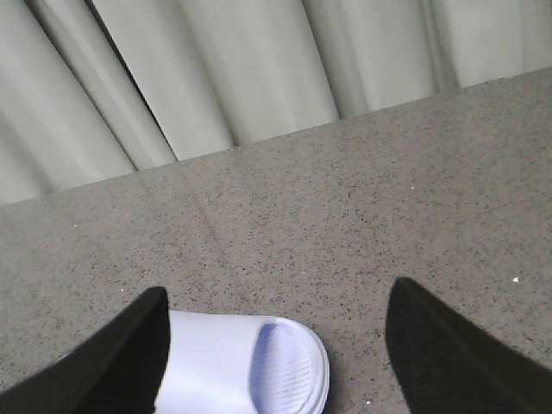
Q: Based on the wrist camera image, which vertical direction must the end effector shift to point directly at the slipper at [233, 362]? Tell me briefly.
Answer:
Shift down, then it points at the slipper at [233, 362].
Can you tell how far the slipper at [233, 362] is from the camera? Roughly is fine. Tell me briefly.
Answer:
It's roughly 0.28 m from the lens.
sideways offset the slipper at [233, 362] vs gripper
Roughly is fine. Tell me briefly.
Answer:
For the slipper at [233, 362]: 0.03 m to the left.
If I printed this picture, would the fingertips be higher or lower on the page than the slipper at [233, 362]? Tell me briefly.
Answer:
The fingertips are higher in the picture.
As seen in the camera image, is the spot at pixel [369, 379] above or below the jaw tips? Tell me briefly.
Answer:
The spot at pixel [369, 379] appears below the jaw tips in the camera image.
